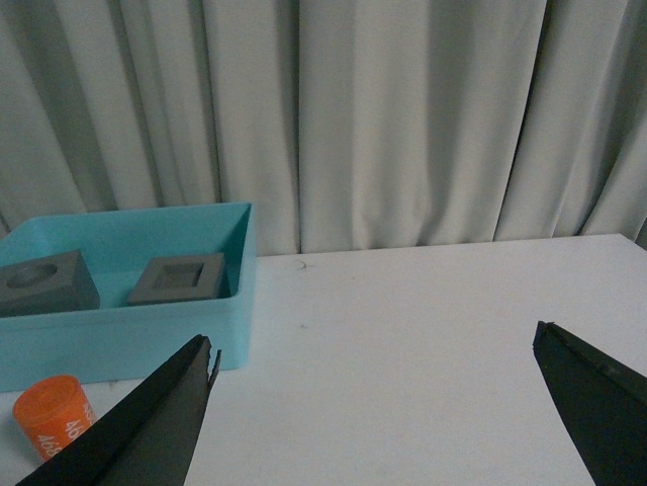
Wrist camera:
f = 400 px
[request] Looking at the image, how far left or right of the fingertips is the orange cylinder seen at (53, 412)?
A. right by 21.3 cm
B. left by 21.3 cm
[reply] B
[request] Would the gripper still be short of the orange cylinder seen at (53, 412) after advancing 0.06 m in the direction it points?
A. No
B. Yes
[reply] B
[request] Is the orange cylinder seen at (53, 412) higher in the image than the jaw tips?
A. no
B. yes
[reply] A
